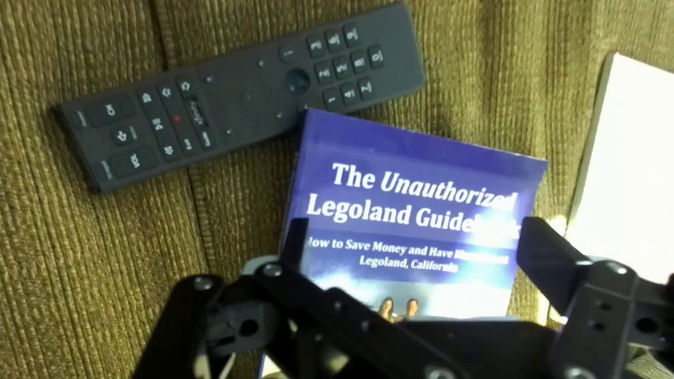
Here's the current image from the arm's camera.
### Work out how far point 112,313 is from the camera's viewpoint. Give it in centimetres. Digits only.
20.0

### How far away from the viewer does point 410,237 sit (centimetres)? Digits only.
21.1

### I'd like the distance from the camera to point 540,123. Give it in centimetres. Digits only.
25.2

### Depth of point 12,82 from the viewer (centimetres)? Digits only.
17.5

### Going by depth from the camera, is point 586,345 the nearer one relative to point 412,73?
Yes

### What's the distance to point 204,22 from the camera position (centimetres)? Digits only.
19.5

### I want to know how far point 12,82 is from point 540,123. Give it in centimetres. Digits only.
28.9

